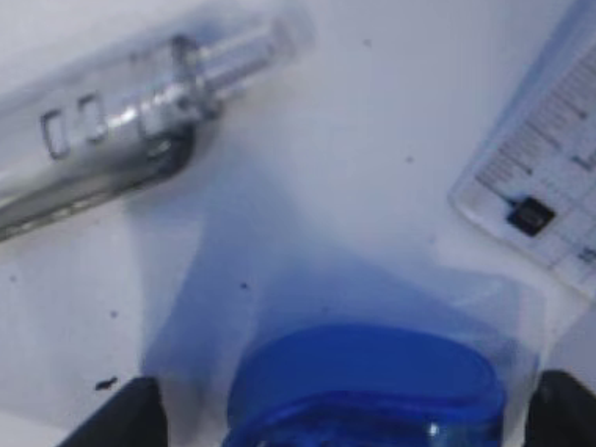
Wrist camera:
Compute the depth of point [414, 247] in camera coordinates. (Unit: cm) Reply in plain English. Close to 10.9 cm.
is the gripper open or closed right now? open, fingers spread apart
How far away from the viewer does the pen near [66, 163] sit in cm? Reply in plain English. 9.5 cm.
Could you work out the distance between point [411, 181] and the pen near [66, 163] in cm? Reply in plain English. Looks like 4.4 cm.
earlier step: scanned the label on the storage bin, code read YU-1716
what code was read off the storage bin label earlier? YU-1716
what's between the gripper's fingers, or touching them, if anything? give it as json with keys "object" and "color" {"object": "rounded glossy object", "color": "blue"}
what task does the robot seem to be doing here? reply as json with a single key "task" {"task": "picking up or placing an object on a white tabletop"}
Range to point [452, 236] in cm? Reply in plain English. 10.8 cm or so.
